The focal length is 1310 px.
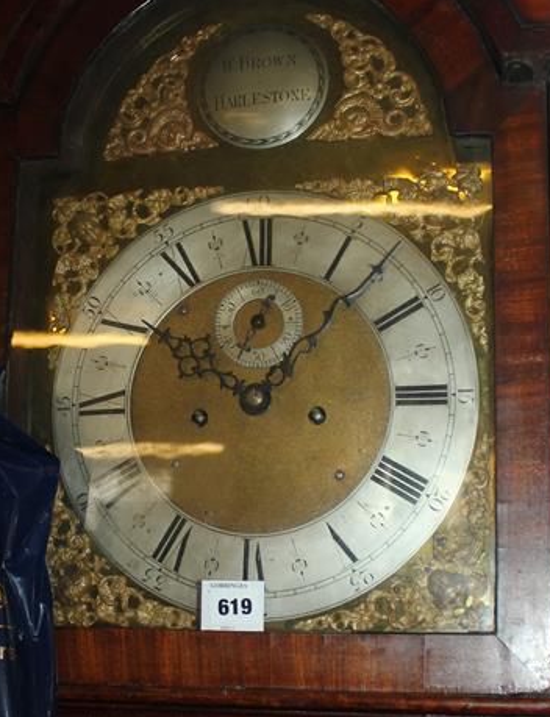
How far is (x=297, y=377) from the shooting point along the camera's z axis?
118 cm

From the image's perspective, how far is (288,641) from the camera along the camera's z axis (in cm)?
110

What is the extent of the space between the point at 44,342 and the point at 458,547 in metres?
0.43

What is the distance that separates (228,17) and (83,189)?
0.22 m

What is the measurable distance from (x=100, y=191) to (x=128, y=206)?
36 mm

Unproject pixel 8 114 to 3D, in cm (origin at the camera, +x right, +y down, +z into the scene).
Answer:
(-26, -24, 129)

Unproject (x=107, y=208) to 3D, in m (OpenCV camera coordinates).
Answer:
(-0.16, -0.15, 1.28)

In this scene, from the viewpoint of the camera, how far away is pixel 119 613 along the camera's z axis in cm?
116

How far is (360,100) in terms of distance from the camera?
1.24 metres

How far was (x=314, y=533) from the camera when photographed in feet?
3.74

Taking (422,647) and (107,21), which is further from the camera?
(107,21)

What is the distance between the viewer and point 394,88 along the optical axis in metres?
1.24

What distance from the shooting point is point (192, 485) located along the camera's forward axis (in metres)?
1.18

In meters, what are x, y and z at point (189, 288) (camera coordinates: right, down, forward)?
(-0.08, -0.07, 1.23)

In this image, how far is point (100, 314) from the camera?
1242 millimetres

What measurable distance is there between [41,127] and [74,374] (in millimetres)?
253

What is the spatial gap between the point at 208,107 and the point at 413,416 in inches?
14.8

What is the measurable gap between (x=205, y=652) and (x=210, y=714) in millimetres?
55

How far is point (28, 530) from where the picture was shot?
3.72 feet
